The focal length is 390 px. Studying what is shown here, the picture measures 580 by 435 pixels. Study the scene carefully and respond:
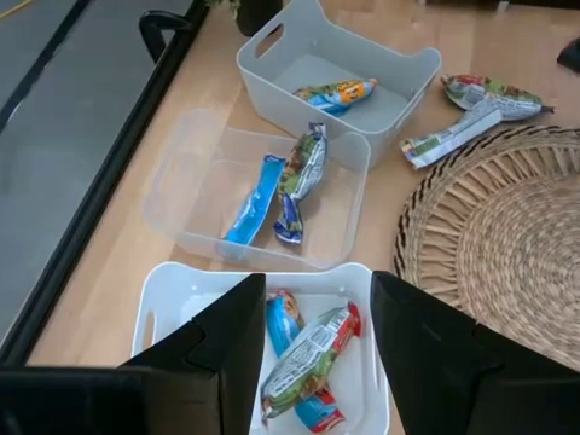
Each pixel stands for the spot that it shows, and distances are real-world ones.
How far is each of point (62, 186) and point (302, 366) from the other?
4.945 ft

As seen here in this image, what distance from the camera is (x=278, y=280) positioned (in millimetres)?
363

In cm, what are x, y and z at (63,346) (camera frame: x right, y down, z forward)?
(-23.2, 13.2, 38.5)

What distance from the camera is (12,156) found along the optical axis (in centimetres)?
158.2

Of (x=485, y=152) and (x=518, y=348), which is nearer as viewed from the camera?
(x=518, y=348)

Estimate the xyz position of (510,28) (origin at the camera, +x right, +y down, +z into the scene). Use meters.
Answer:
(0.303, -0.261, 0.553)

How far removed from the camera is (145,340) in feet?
1.059

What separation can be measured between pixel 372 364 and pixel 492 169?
0.267 m

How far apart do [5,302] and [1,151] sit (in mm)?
696

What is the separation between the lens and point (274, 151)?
0.463 meters

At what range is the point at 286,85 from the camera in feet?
1.701

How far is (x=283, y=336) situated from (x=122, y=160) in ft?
0.966

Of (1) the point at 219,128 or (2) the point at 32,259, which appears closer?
(1) the point at 219,128

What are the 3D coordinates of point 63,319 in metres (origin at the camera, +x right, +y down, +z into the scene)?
(-0.239, 0.108, 0.397)

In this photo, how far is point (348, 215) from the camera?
1.427 feet

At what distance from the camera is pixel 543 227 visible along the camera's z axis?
41.7 cm

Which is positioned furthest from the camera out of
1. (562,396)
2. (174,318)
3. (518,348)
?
(174,318)

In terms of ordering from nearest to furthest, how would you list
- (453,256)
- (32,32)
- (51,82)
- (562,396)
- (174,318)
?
(562,396) < (174,318) < (453,256) < (51,82) < (32,32)

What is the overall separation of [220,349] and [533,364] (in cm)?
4.8

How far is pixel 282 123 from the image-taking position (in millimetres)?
477

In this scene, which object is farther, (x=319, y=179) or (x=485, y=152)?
(x=485, y=152)

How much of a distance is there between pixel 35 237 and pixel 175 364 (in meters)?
1.643

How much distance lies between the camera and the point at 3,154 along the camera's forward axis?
159.1 centimetres
